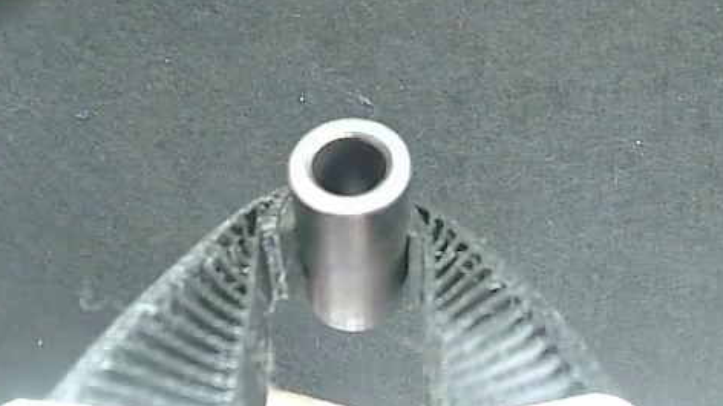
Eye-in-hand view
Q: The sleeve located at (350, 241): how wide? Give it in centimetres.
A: I'd say 1.9 centimetres.
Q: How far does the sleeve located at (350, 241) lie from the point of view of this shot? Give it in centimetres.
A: Depth: 11.0 centimetres.
